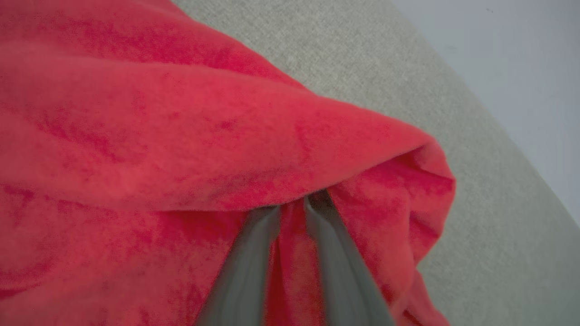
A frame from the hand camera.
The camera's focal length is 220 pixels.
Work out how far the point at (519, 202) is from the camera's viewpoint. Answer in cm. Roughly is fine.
19 cm
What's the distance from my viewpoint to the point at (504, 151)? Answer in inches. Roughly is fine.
8 in
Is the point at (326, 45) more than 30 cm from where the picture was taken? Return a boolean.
false
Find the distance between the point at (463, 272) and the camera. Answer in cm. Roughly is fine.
15 cm
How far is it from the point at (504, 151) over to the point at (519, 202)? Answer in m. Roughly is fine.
0.05 m
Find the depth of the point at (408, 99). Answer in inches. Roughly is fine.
6 in
